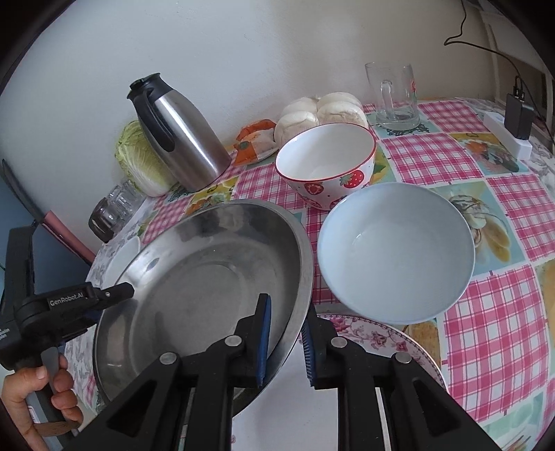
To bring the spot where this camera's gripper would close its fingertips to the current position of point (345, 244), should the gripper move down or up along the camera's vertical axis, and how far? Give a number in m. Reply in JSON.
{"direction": "up", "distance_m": 0.036}

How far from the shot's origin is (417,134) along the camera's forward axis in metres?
0.258

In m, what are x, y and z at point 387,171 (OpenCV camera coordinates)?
(0.134, -0.092, 0.234)

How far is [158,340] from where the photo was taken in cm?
16.5

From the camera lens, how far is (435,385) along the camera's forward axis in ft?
0.151

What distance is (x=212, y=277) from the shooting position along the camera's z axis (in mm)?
195

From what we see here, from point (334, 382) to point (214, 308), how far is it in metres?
0.133

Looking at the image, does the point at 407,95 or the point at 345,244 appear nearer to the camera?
the point at 345,244

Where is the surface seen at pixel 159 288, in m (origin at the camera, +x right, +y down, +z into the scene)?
(-0.136, 0.049, 0.207)

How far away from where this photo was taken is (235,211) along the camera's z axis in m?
0.203

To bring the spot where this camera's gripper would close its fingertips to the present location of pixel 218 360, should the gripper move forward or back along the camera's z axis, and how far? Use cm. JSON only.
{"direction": "back", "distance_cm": 6.3}

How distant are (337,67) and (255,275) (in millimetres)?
481

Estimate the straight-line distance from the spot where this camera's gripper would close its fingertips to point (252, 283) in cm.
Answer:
5.1

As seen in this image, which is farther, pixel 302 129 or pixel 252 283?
pixel 302 129

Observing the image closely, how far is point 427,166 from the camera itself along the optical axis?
211mm

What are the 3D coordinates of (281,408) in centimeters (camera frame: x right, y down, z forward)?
(0.0, 12.8, 13.1)

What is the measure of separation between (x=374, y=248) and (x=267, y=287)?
0.299 ft

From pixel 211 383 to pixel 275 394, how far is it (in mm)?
114

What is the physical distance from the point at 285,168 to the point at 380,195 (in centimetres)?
11.4

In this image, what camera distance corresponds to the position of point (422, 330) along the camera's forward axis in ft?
0.425

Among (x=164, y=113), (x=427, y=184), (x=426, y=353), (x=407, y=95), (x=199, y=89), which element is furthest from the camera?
(x=199, y=89)

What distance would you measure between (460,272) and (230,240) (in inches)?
7.87

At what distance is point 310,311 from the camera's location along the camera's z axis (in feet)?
0.330

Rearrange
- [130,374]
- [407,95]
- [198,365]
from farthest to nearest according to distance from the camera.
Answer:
1. [407,95]
2. [130,374]
3. [198,365]

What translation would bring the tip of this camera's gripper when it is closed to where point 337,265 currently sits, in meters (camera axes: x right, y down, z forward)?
(0.039, -0.022, 0.019)

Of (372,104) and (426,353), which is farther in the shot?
(372,104)

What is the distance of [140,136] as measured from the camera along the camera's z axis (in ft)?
1.168
